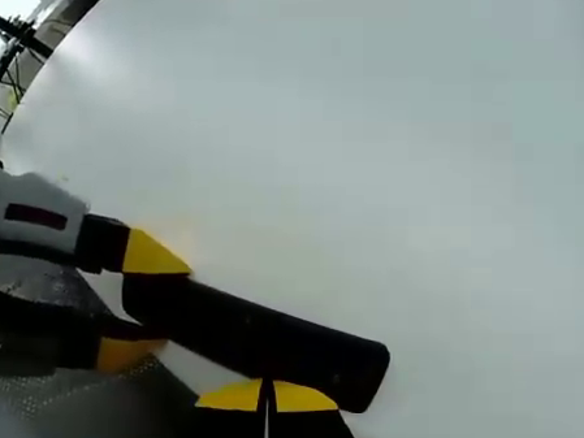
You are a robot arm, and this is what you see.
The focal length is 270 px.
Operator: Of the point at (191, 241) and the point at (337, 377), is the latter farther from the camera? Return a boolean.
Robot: False
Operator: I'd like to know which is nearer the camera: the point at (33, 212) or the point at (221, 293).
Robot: Pretty sure it's the point at (33, 212).
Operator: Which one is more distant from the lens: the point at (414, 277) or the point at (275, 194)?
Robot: It would be the point at (275, 194).
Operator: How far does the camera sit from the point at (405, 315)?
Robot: That's 11.9 cm.
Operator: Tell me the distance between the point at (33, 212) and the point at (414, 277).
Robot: Straight line: 16.7 cm.
